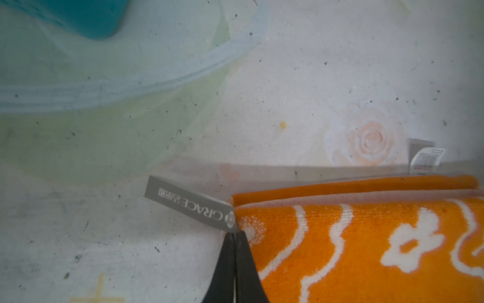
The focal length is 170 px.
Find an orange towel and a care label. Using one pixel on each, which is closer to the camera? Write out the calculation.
Orange towel: at (389, 241), depth: about 12.4 cm
Care label: at (426, 161), depth: about 16.3 cm
Depths: 12.4 < 16.3
Answer: orange towel
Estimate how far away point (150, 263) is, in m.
0.12
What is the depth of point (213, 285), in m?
0.06
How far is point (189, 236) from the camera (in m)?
0.13
